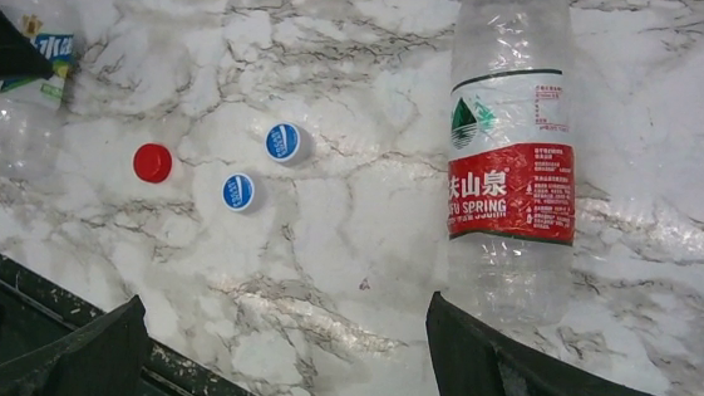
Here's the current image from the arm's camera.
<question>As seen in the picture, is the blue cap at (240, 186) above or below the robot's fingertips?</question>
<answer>above</answer>
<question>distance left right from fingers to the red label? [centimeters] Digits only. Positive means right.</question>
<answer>11</answer>
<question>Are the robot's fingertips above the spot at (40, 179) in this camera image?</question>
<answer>no</answer>
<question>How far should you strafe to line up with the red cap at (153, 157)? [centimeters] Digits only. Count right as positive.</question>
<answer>-12</answer>
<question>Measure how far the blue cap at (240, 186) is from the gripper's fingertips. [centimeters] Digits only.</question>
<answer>22</answer>
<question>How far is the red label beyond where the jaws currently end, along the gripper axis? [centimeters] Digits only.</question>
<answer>9</answer>
